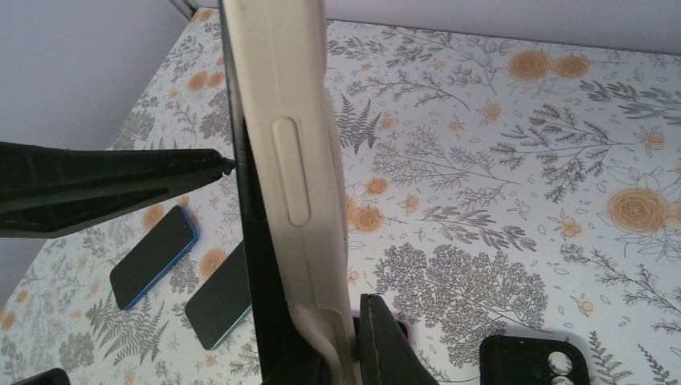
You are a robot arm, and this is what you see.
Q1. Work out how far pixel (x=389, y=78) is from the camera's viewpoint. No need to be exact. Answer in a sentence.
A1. The distance from the camera to pixel (x=389, y=78) is 43 cm.

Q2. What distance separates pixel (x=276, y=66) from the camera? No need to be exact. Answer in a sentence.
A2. Looking through the camera, pixel (x=276, y=66) is about 5 cm away.

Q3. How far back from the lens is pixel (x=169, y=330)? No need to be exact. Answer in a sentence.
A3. Pixel (x=169, y=330) lies at roughly 42 cm from the camera.

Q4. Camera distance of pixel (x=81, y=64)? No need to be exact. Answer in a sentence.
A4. Measured from the camera, pixel (x=81, y=64) is 59 cm away.

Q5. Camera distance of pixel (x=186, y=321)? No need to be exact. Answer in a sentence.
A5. The image puts pixel (x=186, y=321) at a depth of 42 cm.

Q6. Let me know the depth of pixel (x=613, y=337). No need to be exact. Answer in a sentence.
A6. Measured from the camera, pixel (x=613, y=337) is 27 cm away.

